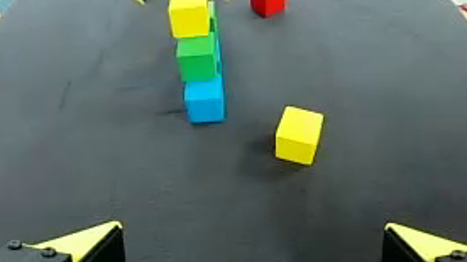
- If someone behind the camera can't find the yellow cube located at (300, 125), should I say check to the left or right of the blue cube located at (203, 95)?
- Right
- After a 180-degree roll of the camera about its lens axis, is the yellow cube located at (300, 125) pictured to the left or right of the green cube located at (195, 53)?
- Left
